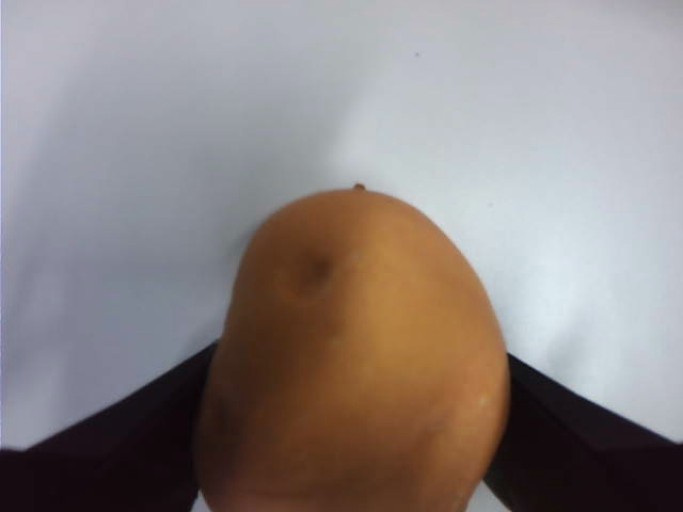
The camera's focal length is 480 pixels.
The potato @ [352, 363] is how far from the camera, in inches? Roughly is fine.
Answer: around 3 inches
Can you tell me which is farther away, pixel [381, 177] or pixel [285, 296]?
Answer: pixel [381, 177]
How far is the potato @ [352, 363] from pixel [173, 83], in inches? Roughly is fine.
Answer: around 5 inches
Tell me how far it is between pixel [146, 345] and pixel [393, 26]. In inches, please. Roughly is fine.
Answer: around 5 inches
Pixel [173, 83] is how far from the camera, in inches? Roughly is fine.
Answer: around 6 inches
Looking at this photo, what's the depth of pixel [218, 30], in inches? Roughly is fine.
Answer: around 6 inches
Depth reading at pixel [146, 345], in inches? Roughly is fine.
Answer: around 6 inches
I want to know how far pixel [502, 147] is from the camera. In inches, please. Roughly is fine.
Answer: around 6 inches
